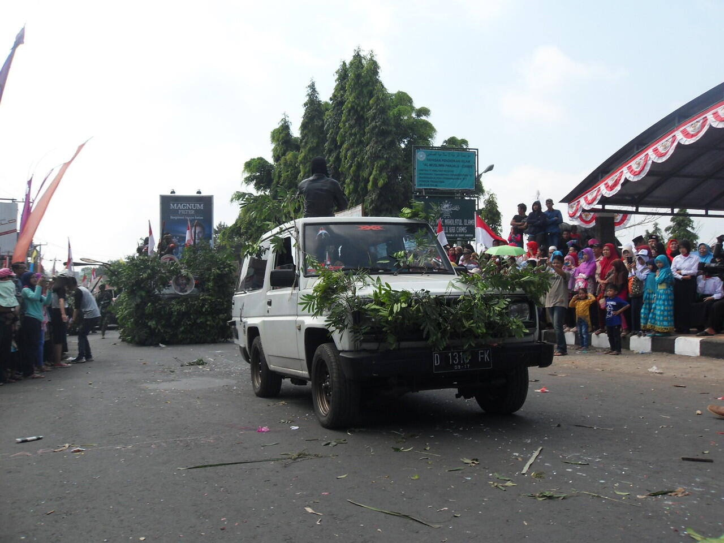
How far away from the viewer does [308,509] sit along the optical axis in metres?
4.05

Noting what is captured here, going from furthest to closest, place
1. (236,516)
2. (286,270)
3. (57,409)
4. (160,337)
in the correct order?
(160,337)
(57,409)
(286,270)
(236,516)

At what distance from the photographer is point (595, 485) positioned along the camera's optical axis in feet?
14.2

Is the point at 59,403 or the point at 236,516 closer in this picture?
the point at 236,516

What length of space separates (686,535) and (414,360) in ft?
8.45

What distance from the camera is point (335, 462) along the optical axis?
511cm

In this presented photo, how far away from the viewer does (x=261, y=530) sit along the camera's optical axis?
12.3 feet

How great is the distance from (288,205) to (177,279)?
1152 cm

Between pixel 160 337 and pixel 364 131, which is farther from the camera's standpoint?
pixel 364 131

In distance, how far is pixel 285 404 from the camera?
26.3 ft

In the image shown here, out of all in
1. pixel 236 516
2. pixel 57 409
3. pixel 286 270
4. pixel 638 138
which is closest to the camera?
pixel 236 516

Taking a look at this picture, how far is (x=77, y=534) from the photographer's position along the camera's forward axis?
12.4 feet

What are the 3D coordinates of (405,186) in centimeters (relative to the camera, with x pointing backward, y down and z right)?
(-3988, -481, 246)

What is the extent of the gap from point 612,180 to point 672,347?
387 cm

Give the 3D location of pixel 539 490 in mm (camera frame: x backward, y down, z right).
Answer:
(-4258, 1329, 1078)

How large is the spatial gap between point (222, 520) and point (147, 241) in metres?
27.7

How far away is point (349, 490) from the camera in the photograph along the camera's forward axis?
441cm

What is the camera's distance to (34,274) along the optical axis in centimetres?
1205

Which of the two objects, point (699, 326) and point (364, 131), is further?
point (364, 131)

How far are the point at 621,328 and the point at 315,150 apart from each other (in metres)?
32.9

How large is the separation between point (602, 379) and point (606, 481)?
555 cm

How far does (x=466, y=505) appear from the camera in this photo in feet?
13.2

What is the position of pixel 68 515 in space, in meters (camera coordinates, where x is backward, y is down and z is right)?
(-4.11, 1.43, -1.72)
